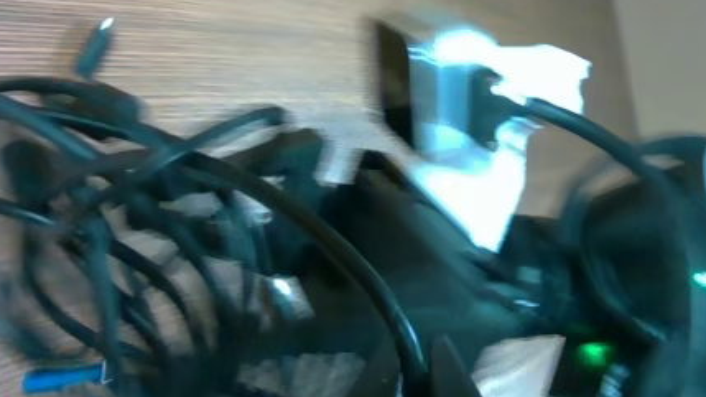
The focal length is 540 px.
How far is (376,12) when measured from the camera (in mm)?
415

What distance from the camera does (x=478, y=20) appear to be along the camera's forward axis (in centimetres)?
51.8

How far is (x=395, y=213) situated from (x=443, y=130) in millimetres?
32

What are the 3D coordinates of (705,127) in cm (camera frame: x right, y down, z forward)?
(53.6, -10.7, 74.5)

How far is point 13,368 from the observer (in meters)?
0.244

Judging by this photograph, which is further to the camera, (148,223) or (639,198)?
(148,223)

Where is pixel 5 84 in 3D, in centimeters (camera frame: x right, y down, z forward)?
(-14.7, -4.9, 24.5)

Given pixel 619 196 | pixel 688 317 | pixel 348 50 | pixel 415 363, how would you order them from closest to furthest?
pixel 415 363, pixel 688 317, pixel 619 196, pixel 348 50

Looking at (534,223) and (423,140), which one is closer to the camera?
(423,140)

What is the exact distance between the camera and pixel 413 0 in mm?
449

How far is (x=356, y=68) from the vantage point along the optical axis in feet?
1.297

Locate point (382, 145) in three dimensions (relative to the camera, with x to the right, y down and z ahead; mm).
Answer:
(23, -40, 403)

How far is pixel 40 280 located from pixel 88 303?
0.070 ft

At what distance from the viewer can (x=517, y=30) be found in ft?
1.864

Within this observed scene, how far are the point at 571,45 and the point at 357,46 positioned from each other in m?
0.402

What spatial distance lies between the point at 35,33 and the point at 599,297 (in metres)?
0.269

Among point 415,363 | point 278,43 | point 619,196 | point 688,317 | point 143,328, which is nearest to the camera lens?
point 415,363

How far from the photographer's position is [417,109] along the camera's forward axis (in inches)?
6.85

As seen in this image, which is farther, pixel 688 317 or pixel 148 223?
pixel 148 223

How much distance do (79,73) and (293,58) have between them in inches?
5.13

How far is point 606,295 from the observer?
0.612ft

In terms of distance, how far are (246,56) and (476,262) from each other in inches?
8.82

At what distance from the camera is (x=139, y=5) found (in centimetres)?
29.2
